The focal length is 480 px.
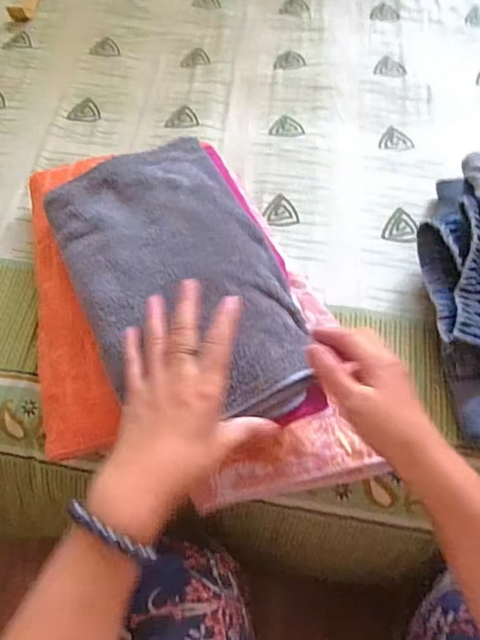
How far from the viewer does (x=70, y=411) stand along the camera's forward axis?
1.506 ft

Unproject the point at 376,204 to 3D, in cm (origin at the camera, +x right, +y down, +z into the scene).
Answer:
(17.0, -14.4, 62.0)

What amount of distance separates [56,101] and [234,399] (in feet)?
1.833

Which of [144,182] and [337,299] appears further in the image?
[337,299]

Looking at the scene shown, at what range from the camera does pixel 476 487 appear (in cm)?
34.9

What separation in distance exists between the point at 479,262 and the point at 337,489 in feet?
0.921

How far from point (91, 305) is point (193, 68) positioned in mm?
487

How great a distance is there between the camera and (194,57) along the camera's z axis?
0.768m

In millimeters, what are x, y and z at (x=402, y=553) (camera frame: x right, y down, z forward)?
(171, 248, 515)

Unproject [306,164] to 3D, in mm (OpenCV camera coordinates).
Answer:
(85, -203, 644)

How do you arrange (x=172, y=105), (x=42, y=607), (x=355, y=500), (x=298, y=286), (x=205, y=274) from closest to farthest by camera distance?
(x=42, y=607) → (x=205, y=274) → (x=355, y=500) → (x=298, y=286) → (x=172, y=105)

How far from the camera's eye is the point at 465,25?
80.3 cm

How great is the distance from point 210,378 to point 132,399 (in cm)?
6.4

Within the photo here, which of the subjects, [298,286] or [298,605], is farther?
[298,605]

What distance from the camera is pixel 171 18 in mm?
808

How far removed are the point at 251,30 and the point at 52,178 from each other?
1.422 ft

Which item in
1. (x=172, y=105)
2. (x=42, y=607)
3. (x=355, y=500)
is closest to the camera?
(x=42, y=607)

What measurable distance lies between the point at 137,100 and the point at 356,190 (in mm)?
352

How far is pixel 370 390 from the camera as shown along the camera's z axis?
1.233 feet

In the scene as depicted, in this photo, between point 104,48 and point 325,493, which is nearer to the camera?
point 325,493

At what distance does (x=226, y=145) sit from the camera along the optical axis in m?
0.660

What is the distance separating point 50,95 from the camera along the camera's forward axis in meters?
0.710

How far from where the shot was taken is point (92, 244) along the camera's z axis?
47.7 cm
